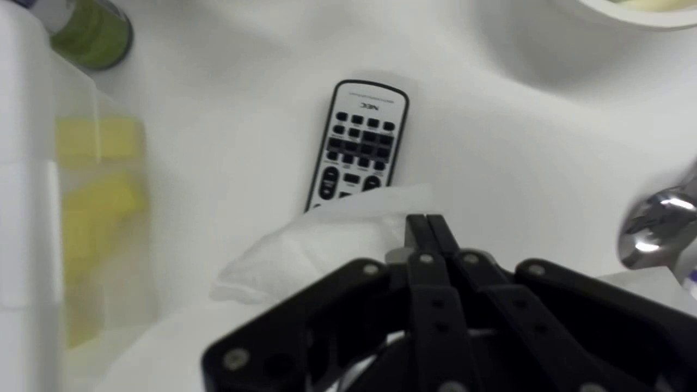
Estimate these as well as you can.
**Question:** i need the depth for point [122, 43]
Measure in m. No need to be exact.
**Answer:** 0.28

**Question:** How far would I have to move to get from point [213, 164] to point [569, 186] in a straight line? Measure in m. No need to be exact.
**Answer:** 0.25

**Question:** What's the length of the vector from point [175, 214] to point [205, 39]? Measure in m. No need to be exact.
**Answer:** 0.13

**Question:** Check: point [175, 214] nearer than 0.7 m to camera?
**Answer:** yes

